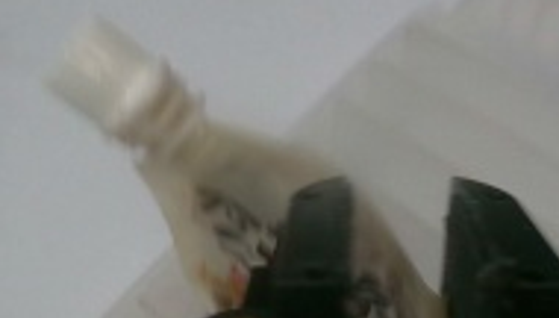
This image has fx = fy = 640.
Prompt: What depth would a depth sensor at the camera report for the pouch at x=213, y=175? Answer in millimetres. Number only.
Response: 140

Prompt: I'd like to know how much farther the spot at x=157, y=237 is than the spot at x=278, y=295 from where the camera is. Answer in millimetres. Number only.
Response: 218

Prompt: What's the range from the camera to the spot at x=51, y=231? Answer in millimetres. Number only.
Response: 300

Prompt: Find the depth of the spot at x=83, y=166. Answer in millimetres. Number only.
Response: 319

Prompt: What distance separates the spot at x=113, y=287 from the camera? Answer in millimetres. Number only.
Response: 282

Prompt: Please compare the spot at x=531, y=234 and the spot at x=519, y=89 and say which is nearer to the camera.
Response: spot at x=531, y=234

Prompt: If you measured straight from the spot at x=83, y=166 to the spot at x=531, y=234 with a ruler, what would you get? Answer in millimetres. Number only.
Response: 269

